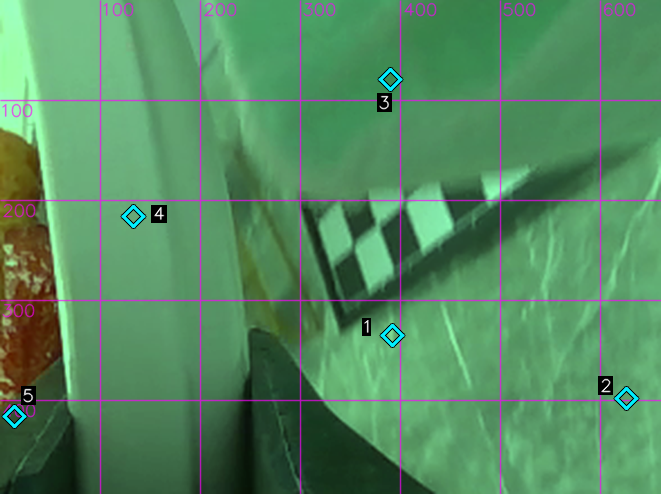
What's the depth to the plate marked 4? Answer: Estimated at 0.106 metres.
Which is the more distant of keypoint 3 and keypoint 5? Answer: Probably keypoint 3.
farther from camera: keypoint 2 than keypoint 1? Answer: no
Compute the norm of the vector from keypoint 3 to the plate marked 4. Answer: I get 0.181 metres.
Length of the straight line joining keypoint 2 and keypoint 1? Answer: 0.205 metres
